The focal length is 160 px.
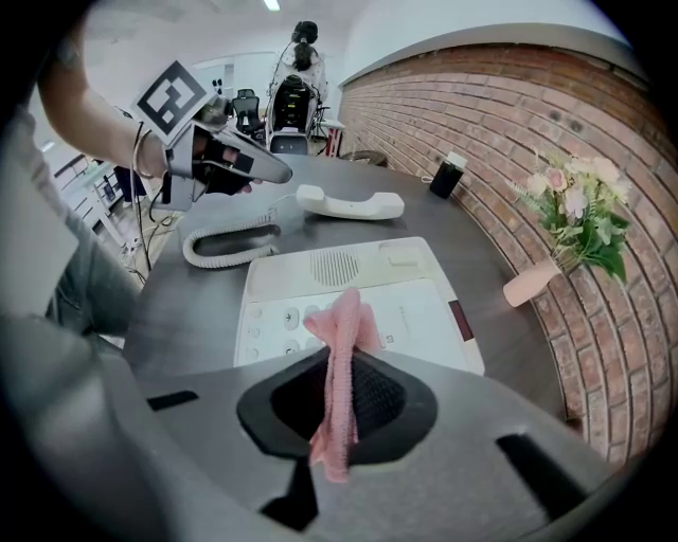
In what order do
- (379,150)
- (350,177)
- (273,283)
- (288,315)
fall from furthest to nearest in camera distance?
(379,150) → (350,177) → (273,283) → (288,315)

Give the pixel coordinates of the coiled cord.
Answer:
(222, 260)

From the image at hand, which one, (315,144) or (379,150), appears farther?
(315,144)

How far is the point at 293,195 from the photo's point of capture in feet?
1.011

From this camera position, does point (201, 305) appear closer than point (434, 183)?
Yes

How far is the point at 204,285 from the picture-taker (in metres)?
0.161

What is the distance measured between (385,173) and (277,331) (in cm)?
58.7

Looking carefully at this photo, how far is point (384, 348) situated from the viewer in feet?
0.370

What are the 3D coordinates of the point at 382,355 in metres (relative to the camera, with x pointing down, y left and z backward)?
(0.054, -0.025, -0.088)

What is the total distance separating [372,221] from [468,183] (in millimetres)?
503

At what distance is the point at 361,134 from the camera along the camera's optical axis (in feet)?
5.020

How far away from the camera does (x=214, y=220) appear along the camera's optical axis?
0.231m

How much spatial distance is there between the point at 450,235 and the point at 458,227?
81 millimetres

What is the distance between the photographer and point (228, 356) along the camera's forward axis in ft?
0.409

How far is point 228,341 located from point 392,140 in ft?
4.516

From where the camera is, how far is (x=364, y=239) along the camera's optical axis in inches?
10.52

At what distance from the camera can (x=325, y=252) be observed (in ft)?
0.570

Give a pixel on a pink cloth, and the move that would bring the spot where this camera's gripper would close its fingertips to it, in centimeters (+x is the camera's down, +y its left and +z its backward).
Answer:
(340, 348), offset (0.2, -0.6, 0.7)

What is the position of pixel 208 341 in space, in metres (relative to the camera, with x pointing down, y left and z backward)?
(0.077, 0.137, -0.127)
